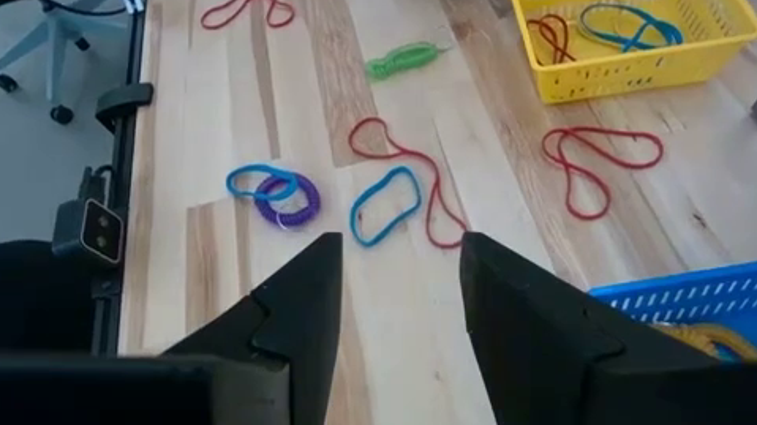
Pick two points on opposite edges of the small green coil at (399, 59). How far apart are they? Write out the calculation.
Physical span ≈ 6.8 cm
Endpoints: (368, 70), (438, 47)
Apparent span = √((438 − 368)² + (70 − 47)²) = 74 px
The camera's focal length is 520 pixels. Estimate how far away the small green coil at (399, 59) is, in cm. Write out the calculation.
Depth = focal length × physical span ÷ apparent span = 520 × 6.8 ÷ 74 = 47.8 cm
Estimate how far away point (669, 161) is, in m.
0.368
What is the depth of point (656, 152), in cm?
37.5
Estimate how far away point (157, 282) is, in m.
0.404
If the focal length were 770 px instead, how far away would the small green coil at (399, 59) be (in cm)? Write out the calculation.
Depth = focal length × physical span ÷ apparent span = 770 × 6.8 ÷ 74 = 70.8 cm
